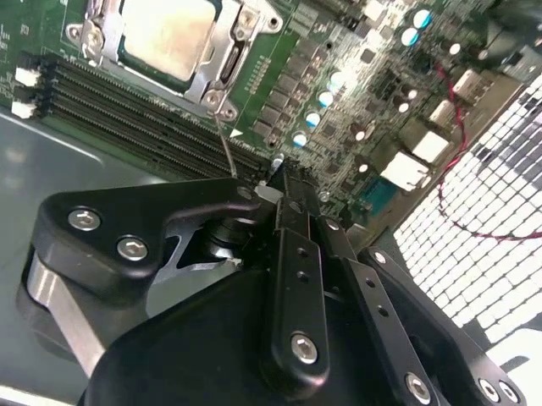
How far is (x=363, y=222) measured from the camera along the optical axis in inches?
8.71

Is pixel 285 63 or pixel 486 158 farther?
pixel 285 63

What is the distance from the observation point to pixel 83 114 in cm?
20.5

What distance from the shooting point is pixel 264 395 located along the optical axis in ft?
0.190

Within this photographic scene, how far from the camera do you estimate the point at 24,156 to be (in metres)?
0.188

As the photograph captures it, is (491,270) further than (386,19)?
No

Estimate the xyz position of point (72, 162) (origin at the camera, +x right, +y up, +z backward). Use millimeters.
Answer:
(-119, 23, -202)

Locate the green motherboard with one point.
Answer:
[339, 76]

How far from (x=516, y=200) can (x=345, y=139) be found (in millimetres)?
99

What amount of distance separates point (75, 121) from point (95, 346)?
187 millimetres

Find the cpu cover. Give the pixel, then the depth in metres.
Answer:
(216, 55), 0.180 metres

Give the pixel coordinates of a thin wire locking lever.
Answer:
(225,144)

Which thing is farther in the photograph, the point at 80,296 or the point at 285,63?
the point at 285,63

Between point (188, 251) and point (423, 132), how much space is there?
14.4 cm

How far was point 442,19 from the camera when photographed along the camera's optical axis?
173 mm

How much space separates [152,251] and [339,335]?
4.7 centimetres

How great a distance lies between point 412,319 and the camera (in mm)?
97

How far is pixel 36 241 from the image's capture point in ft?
0.223

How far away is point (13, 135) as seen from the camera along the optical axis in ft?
0.641

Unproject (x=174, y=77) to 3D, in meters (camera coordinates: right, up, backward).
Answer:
(-0.054, 0.070, -0.189)
